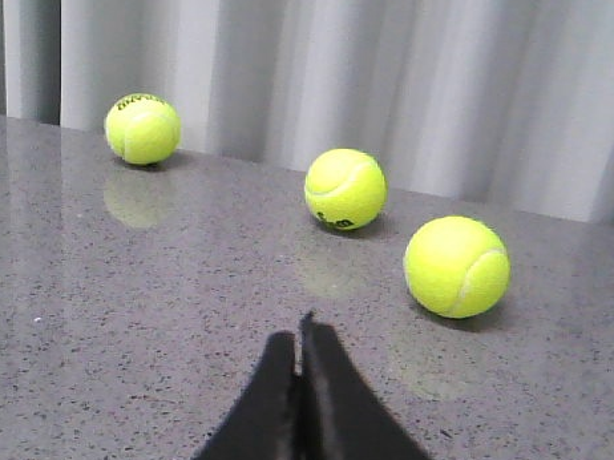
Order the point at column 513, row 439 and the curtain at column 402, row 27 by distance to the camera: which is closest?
point at column 513, row 439
